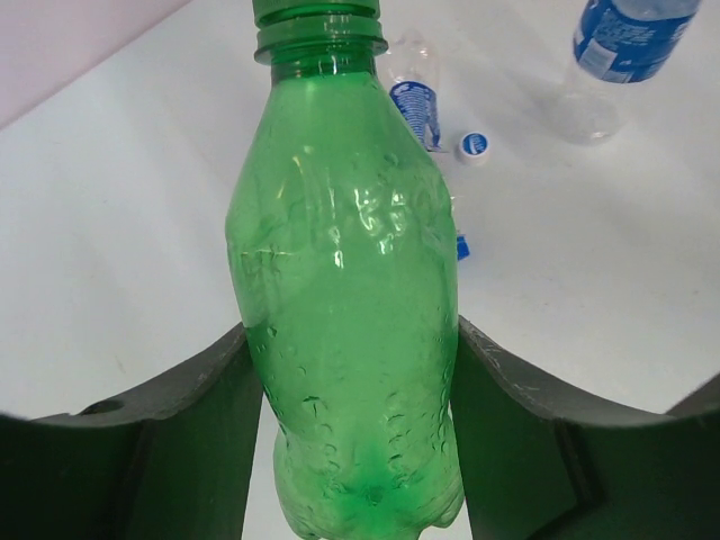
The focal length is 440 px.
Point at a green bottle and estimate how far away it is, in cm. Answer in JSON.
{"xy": [343, 281], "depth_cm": 9.9}
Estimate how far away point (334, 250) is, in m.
0.098
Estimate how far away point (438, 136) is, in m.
0.428
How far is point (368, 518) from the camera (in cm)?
12.9
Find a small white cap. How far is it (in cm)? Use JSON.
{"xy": [474, 145], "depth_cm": 42.6}
